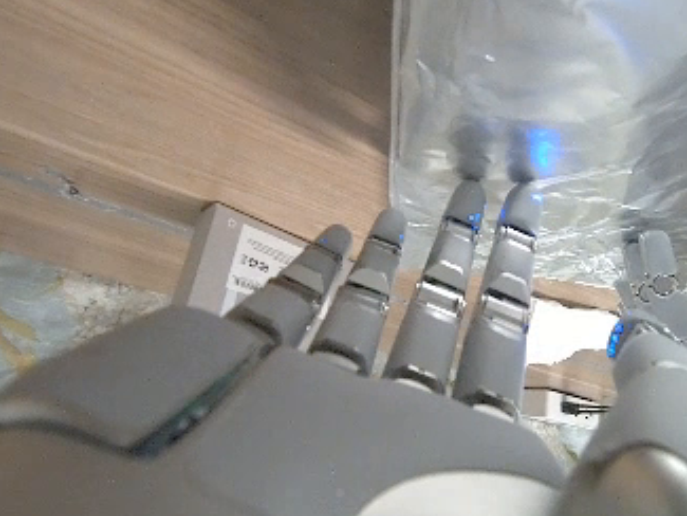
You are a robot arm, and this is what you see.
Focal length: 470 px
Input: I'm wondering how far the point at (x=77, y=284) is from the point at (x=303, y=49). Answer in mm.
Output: 505 mm.
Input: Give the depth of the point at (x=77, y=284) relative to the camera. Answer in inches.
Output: 23.2 in.
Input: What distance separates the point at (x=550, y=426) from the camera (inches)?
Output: 31.0 in.
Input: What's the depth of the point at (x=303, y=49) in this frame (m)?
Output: 0.170 m.
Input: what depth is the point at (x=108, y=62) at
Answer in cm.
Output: 20.9 cm.
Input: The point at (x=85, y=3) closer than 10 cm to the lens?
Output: No.
